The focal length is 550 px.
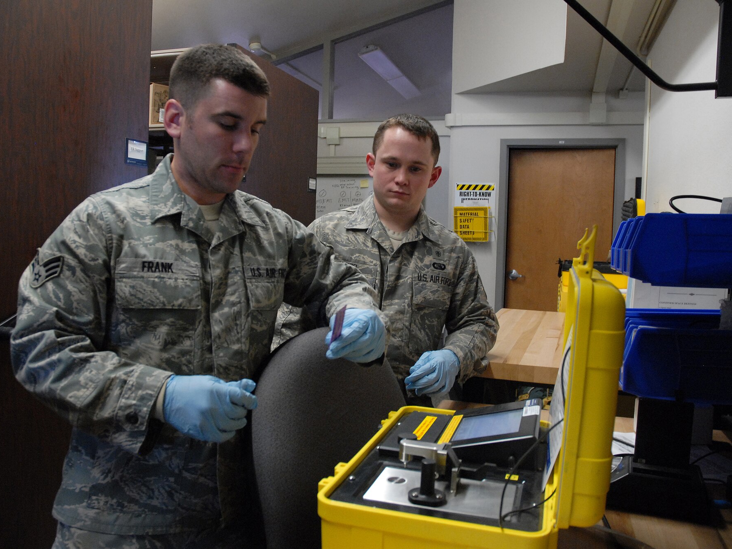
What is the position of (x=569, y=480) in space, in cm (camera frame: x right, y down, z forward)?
(19, 19, 52)

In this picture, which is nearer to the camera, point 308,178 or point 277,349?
point 277,349

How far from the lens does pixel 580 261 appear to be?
0.58m

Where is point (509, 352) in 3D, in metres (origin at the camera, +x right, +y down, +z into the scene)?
(0.45, 0.24, 1.72)

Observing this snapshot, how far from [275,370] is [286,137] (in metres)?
2.80

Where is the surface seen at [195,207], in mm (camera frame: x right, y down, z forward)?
(-319, -125, 1013)

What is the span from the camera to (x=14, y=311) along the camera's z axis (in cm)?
156

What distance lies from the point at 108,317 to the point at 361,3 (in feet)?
14.4

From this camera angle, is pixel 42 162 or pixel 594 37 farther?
pixel 594 37

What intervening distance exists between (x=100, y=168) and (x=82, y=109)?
0.63 ft

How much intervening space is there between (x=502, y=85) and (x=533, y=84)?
0.22 metres

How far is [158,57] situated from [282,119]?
0.77 m

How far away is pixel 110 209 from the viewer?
0.95 meters

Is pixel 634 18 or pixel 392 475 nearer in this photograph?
pixel 392 475

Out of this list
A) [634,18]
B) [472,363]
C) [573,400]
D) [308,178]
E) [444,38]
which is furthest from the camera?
[444,38]

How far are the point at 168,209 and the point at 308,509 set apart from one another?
0.58m

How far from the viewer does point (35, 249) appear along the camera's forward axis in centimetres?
160

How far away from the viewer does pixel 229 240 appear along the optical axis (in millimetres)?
1062

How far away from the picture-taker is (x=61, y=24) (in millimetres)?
1680

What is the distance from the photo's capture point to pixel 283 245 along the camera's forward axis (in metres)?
1.15

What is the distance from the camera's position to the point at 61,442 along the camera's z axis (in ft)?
5.71

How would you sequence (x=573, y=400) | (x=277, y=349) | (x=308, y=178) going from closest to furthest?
(x=573, y=400) < (x=277, y=349) < (x=308, y=178)

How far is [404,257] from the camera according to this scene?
1.58 m
